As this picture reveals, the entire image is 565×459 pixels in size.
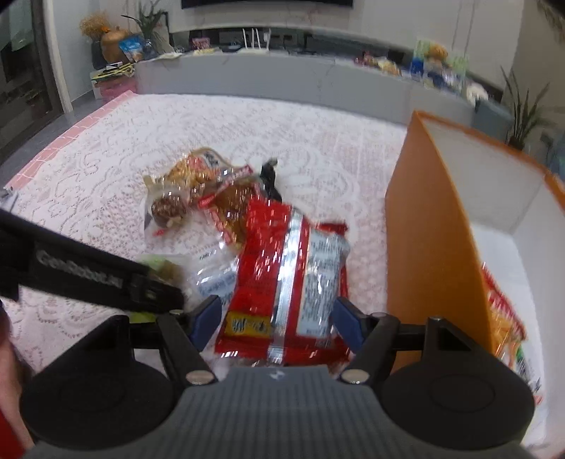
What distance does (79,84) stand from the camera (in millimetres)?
1741

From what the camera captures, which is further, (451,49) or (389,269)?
(451,49)

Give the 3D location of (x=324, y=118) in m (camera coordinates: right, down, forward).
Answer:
(0.084, -0.222, 0.451)

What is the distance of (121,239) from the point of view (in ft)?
0.805

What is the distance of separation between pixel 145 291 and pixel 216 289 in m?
0.084

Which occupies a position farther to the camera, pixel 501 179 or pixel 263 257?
pixel 501 179

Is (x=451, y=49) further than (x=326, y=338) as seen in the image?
Yes

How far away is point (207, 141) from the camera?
37.7 cm

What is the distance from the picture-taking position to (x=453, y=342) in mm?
70

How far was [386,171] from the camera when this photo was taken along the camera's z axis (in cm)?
34.5

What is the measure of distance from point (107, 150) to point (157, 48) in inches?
77.44

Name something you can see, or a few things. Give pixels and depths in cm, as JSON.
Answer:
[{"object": "red packet", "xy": [290, 275], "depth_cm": 17.1}, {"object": "orange box", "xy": [434, 247], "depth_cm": 14.5}]

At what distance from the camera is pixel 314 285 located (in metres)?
0.168

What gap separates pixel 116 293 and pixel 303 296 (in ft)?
0.360

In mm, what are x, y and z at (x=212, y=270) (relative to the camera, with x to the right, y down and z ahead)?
(-56, 28, 222)

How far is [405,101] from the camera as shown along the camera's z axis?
1332 millimetres

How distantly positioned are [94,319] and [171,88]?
81.01 inches

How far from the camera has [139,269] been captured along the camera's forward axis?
113 mm
